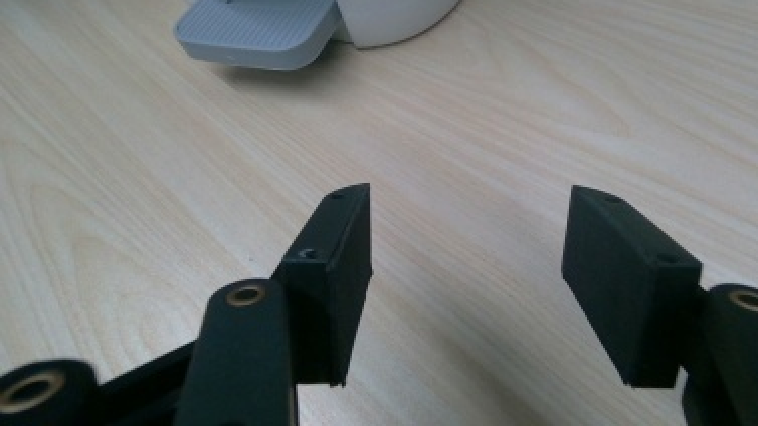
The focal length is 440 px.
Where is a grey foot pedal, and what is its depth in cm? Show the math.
Location: (250, 27)
Opposite edges: (180, 20), (330, 33)
Size in the image = √((330 - 180)² + (33 - 20)²) = 151 px
Physical size ≈ 6.8 cm
Distance = focal length · physical size / size in the image = 440 · 6.8 / 151 = 19.8 cm
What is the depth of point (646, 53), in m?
0.189
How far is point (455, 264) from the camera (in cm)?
14.9
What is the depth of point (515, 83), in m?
0.189
